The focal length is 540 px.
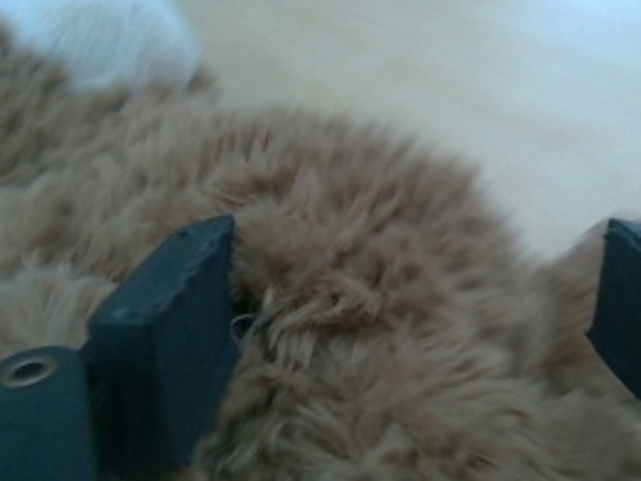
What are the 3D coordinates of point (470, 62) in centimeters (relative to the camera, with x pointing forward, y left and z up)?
(34.6, -10.1, 12.0)

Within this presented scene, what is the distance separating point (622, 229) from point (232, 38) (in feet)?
1.198

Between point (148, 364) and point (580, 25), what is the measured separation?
39.9 cm

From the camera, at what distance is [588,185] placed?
0.856ft

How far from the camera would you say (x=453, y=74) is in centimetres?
33.8

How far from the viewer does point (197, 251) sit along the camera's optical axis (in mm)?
88

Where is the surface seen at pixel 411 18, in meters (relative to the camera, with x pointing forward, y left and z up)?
(0.395, -0.070, 0.169)

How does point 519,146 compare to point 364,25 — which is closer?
point 519,146

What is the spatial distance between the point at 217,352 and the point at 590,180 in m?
0.238

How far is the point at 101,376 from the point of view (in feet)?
0.229

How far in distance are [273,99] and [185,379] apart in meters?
0.285

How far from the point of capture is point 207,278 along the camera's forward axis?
8.6 centimetres

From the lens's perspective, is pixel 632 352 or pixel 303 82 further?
pixel 303 82

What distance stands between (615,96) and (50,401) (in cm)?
33.9

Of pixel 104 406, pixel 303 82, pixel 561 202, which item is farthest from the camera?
pixel 303 82

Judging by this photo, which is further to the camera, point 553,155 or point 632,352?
point 553,155

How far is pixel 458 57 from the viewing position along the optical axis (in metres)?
0.352

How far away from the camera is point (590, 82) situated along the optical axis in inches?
12.53

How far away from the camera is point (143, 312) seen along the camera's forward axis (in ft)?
0.231

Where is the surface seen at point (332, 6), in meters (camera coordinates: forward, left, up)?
(0.420, -0.010, 0.188)

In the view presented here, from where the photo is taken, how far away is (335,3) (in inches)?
16.71

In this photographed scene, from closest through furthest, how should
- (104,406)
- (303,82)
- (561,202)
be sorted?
(104,406) < (561,202) < (303,82)

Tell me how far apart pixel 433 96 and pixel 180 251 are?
26.9 centimetres
